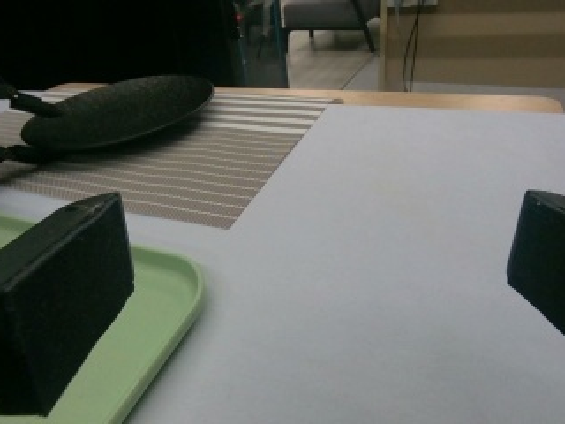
How far away from the viewer does the plate at 117,110 sit? Round it. Answer: 47 cm
What's the camera depth reading for point 115,152? Round it. Answer: 39 cm
Is point 392,329 out past 42 cm from the camera? Answer: no
